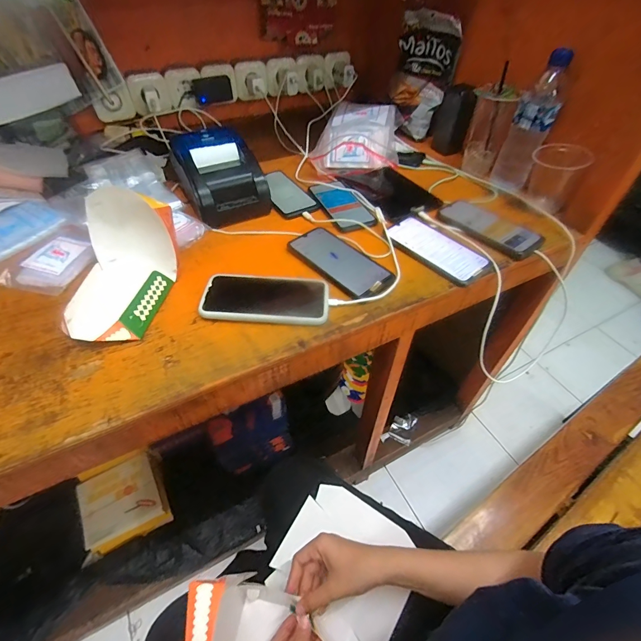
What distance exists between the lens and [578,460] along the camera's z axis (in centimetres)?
72.1

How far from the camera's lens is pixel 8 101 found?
652mm

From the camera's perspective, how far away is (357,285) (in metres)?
0.505

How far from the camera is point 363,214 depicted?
0.644 m

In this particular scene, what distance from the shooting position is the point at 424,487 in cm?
111.5

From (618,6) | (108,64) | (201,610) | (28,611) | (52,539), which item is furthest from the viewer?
(52,539)

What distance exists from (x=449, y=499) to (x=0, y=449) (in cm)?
113.7

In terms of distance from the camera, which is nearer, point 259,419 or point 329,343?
point 329,343

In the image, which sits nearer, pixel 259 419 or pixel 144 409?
pixel 144 409

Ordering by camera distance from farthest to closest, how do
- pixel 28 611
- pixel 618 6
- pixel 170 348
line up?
pixel 28 611 → pixel 618 6 → pixel 170 348

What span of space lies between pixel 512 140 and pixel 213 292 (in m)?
0.644

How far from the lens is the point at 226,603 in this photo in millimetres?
422

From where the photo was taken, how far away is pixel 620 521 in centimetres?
65.0

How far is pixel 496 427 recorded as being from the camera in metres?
1.260

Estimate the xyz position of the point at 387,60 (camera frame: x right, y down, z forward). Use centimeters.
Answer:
(20.6, -80.1, 106.3)

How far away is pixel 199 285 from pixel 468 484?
1.085 m

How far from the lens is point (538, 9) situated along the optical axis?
2.219 feet

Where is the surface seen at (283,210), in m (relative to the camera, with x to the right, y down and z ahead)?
(-0.068, -0.205, 0.645)

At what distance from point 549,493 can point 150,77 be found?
49.16 inches

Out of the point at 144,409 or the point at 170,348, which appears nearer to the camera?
the point at 144,409

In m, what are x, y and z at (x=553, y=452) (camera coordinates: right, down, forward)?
(0.500, 0.284, 0.741)

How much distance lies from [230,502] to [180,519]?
0.439 ft

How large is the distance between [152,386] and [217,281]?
17.4cm
